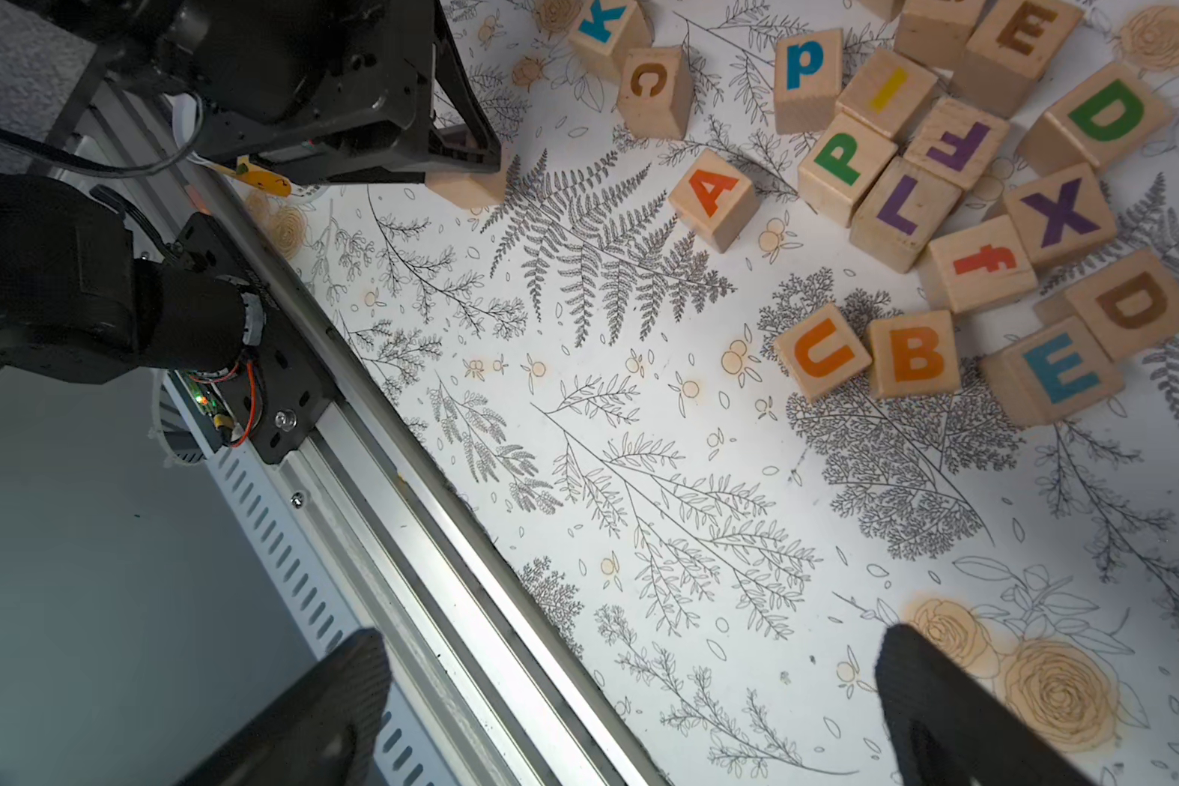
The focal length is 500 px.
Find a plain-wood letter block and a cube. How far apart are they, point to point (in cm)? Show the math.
Plain-wood letter block: at (1021, 34), depth ≈ 20.0 cm
Cube: at (1131, 303), depth ≈ 18.0 cm
Gap in the image plane ≈ 10.5 cm
Depth gap = 20.0 - 18.0 = 2.0 cm
Straight-line distance = sqrt(gap in the image plane^2 + depth gap^2) = sqrt(10.5^2 + 2.0^2) = 10.7 cm
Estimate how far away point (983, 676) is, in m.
0.21
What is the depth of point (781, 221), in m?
0.25
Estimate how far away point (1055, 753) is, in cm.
6.6
